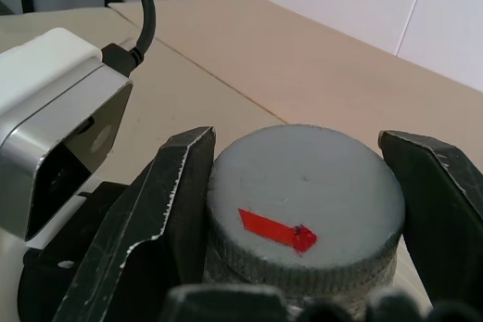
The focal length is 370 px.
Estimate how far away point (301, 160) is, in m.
0.09
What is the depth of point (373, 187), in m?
0.08
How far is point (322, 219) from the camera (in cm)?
7.5
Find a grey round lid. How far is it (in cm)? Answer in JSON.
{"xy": [313, 178], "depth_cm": 8.6}
